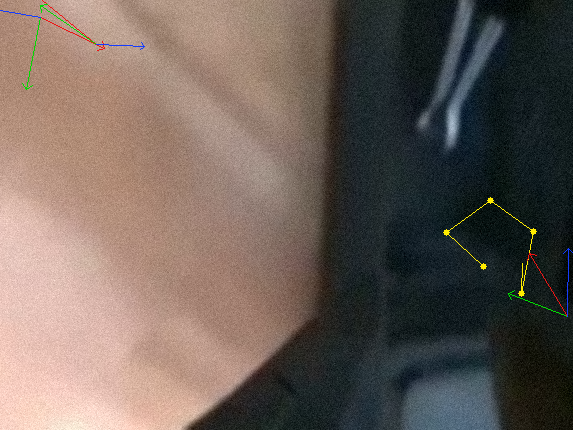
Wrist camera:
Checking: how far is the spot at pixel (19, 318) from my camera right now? It's about 179 millimeters away.
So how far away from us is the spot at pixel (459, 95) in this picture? That's 187 millimeters.
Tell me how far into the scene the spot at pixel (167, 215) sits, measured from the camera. I'd say 181 millimeters.
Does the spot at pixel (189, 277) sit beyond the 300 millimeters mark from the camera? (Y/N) N
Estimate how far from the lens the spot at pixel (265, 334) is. Roughly 198 millimeters.
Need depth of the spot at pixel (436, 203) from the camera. That's 194 millimeters.
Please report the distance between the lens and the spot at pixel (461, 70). 184 millimeters or so.
